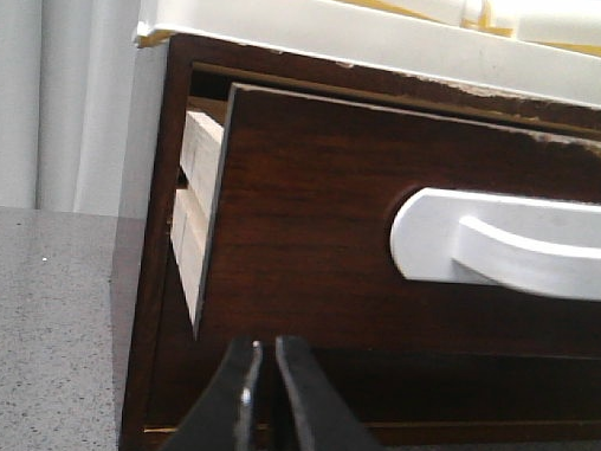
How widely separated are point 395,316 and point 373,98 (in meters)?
0.141

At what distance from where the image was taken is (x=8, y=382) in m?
0.348

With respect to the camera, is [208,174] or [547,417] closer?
[208,174]

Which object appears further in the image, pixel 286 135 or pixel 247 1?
pixel 247 1

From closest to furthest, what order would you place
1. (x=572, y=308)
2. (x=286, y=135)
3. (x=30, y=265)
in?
1. (x=286, y=135)
2. (x=572, y=308)
3. (x=30, y=265)

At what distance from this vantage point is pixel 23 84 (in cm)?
71.1

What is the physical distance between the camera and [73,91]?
2.436 ft

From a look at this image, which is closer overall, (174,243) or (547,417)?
(174,243)

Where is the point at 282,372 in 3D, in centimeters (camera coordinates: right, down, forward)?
(-0.3, 2.4, 9.6)

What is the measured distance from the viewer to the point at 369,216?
7.25 inches

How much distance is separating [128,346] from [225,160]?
167 millimetres

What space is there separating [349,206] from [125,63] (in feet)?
2.138

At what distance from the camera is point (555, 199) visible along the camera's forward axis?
20.1 centimetres

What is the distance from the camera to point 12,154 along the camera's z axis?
72.7 centimetres

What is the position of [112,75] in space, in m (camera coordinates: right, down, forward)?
(-0.245, -0.196, 0.748)

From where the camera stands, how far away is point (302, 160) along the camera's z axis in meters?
0.175

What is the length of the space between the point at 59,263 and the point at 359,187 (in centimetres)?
46.4

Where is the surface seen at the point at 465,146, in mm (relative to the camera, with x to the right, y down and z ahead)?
(52, -25, 188)

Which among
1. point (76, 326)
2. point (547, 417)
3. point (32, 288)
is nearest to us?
point (547, 417)

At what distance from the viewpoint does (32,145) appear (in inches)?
28.83

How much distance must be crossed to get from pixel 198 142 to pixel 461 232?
0.352ft

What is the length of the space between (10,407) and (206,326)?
21.2 cm

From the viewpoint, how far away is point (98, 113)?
0.753 meters
